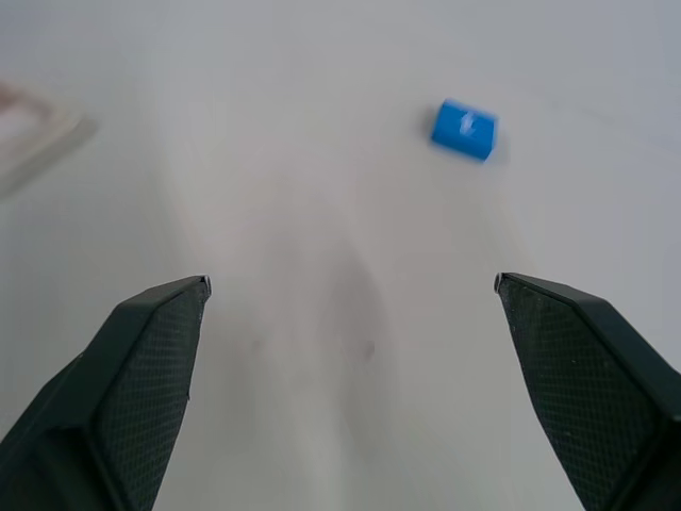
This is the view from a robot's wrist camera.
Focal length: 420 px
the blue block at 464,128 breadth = 0.029 metres
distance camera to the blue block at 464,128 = 0.199 metres
